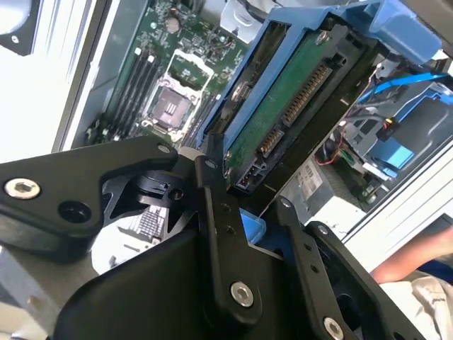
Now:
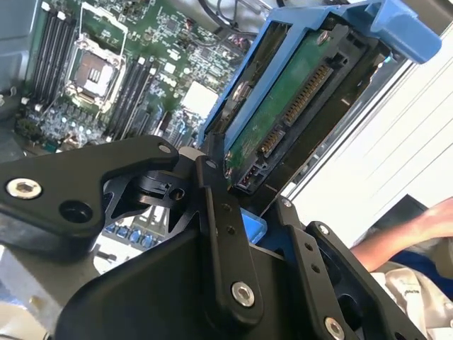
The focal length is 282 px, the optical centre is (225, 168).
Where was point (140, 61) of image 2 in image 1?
[216, 97]
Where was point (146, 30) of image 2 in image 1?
[224, 70]
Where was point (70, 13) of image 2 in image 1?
[156, 55]
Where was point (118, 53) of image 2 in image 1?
[196, 90]
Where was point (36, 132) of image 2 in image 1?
hidden
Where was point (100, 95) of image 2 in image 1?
[173, 126]
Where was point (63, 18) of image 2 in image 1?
[151, 60]
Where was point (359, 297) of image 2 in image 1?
on the gripper
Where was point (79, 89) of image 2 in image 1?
[155, 121]
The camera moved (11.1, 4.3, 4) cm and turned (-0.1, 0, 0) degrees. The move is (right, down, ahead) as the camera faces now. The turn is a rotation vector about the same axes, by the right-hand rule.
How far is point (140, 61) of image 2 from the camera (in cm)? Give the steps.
In image 1: (216, 97)
Lens distortion: small
Without the rotation = (216, 97) rotated by (0.1, 0, 0) degrees = (216, 96)
Shift in x = 216 − 140 = 76 px
Pixels from centre = 216 − 225 = -9 px
Depth = (focal length × move right − pixels from centre × move ahead) ÷ shift = (282 × 11.1 − (-9) × 4) ÷ 76 = (3130.2 − (-36)) ÷ 76 = 3166.2 ÷ 76 = 41.7 cm
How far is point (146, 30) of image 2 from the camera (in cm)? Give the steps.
In image 1: (224, 70)
Lens distortion: small
Without the rotation = (224, 70) rotated by (0.1, 0, 0) degrees = (224, 69)
Shift in x = 224 − 146 = 78 px
Pixels from centre = 224 − 225 = -1 px
Depth = (focal length × move right − pixels from centre × move ahead) ÷ shift = (282 × 11.1 − (-1) × 4) ÷ 78 = (3130.2 − (-4)) ÷ 78 = 3134.2 ÷ 78 = 40.2 cm
